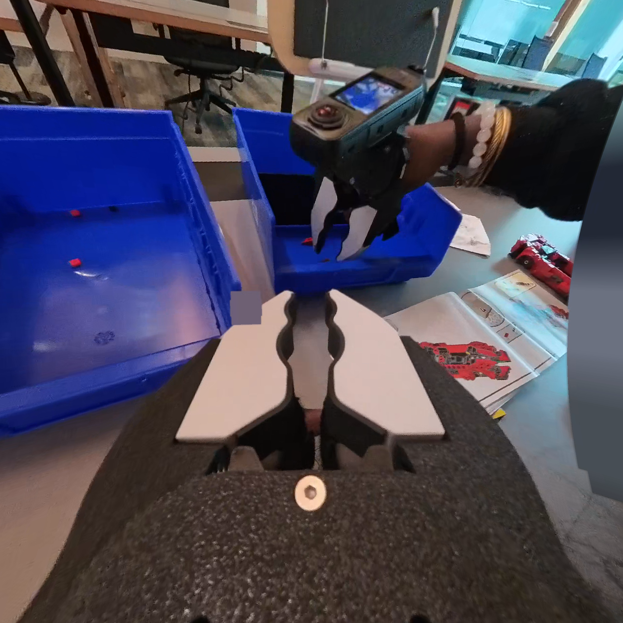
Input: depth of the built red car seen at <543, 262>
Output: 409 mm
Input: Looking at this photo, what's the depth of the open instruction booklet seen at <471, 354>?
Output: 284 mm
Input: Which of the larger blue bin seen at <101, 337> and point <453, 53> is at the greater distance from the camera?
Output: Point <453, 53>
Input: Along the viewing direction, how far away is point <421, 45>?
Output: 444 mm
Input: The open instruction booklet seen at <471, 354> to the larger blue bin seen at <101, 337>, how far?
Output: 364 mm
Input: Between point <307, 171> and the built red car seen at <543, 262>, what's the distance?
Output: 413 mm
Input: Estimate the camera's range to point <459, 287>.
Output: 373 mm
